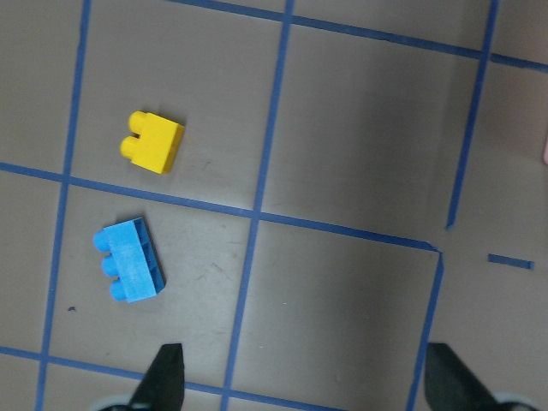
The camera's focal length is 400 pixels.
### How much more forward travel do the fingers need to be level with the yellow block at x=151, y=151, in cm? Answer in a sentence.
Along where the gripper points, the separation between its tips and the yellow block at x=151, y=151 is 30.7cm.

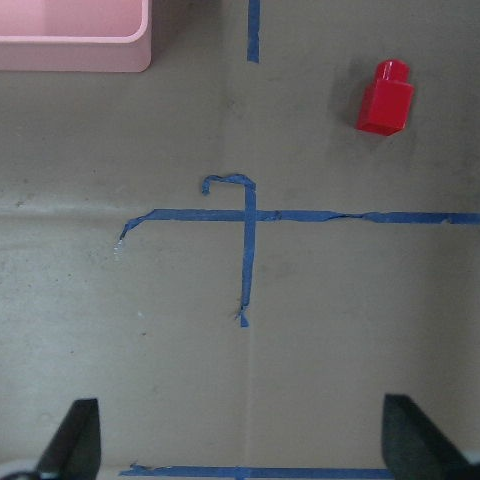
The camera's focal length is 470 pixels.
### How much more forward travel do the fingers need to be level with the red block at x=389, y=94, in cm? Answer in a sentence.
Along where the gripper points, the separation between its tips and the red block at x=389, y=94 is 24.1cm.

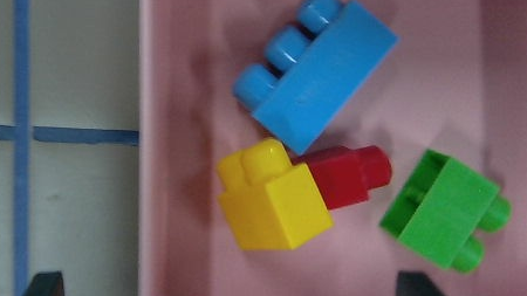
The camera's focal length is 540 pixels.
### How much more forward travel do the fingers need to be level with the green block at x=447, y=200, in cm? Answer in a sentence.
Along where the gripper points, the separation between its tips and the green block at x=447, y=200 is 16.9cm.

